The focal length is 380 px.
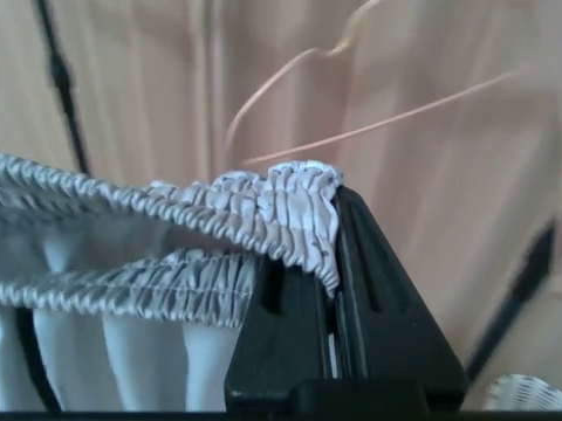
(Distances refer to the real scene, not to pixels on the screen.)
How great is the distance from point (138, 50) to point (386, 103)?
54.3 cm

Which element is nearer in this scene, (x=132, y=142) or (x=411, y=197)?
(x=411, y=197)

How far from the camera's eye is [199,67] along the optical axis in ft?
2.57

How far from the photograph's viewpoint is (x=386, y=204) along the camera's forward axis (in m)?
0.76

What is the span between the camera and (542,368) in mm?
766

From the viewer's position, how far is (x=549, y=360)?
0.75 m

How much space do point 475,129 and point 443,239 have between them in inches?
9.03

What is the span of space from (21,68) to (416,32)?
98.5cm

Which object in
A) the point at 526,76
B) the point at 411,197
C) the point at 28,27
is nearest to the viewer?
the point at 526,76

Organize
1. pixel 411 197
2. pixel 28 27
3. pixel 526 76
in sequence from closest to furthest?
pixel 526 76 < pixel 411 197 < pixel 28 27

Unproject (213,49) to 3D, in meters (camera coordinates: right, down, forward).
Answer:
(-0.132, -0.316, 0.750)

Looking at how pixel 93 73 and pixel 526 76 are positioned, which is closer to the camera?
pixel 526 76

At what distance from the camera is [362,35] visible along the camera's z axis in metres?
0.61

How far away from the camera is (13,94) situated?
107.3 centimetres

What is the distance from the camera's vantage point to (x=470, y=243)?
721 millimetres

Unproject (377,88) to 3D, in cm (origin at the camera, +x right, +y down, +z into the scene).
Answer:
(16.5, -20.9, 64.7)

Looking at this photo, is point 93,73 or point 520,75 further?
point 93,73

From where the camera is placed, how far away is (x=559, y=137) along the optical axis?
56.2 cm

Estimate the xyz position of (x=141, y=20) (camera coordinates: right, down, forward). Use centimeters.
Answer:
(-28.7, -39.1, 78.6)

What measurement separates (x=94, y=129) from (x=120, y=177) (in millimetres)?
143

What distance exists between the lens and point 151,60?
0.82m

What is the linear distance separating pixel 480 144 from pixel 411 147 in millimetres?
112

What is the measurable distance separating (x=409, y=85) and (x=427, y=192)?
0.658ft
